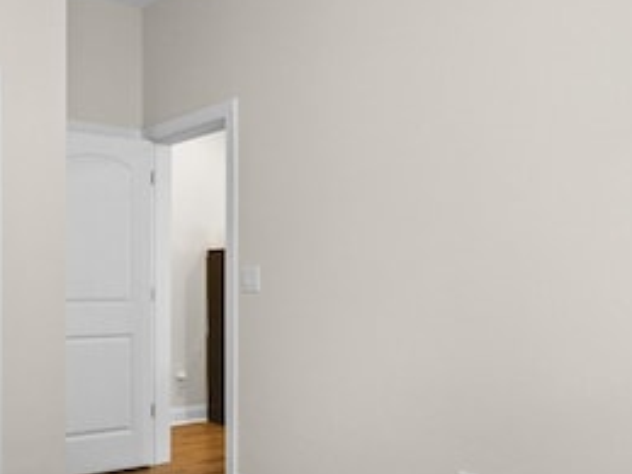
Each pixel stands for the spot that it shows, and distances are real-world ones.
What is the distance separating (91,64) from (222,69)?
865 millimetres

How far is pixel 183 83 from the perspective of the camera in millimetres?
4004

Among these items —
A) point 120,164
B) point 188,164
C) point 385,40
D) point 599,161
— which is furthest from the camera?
point 188,164

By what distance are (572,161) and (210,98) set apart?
200cm

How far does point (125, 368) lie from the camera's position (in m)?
4.08

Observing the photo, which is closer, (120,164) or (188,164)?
(120,164)

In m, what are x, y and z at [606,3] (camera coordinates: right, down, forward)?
(0.88, -0.72, 2.49)

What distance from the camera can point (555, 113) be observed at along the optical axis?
102 inches

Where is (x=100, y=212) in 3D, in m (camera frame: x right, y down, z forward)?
(-1.29, -0.15, 4.02)

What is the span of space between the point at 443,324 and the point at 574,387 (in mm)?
526

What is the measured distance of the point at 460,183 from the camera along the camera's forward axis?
9.24ft

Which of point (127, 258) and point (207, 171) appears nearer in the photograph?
point (127, 258)

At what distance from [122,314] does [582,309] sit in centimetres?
259

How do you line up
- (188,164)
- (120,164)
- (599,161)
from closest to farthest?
(599,161), (120,164), (188,164)

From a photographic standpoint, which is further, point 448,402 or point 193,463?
point 193,463

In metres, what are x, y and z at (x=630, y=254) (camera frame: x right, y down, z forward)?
(0.94, 0.06, 2.39)

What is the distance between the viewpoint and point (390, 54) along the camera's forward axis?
10.1 feet

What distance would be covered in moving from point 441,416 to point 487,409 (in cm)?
20

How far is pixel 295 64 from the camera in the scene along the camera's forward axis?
3.43 m

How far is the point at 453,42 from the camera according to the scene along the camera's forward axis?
288 centimetres

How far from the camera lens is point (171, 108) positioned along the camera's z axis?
4061mm

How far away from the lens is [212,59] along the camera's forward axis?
3.85 meters

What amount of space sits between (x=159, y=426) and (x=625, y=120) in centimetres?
307
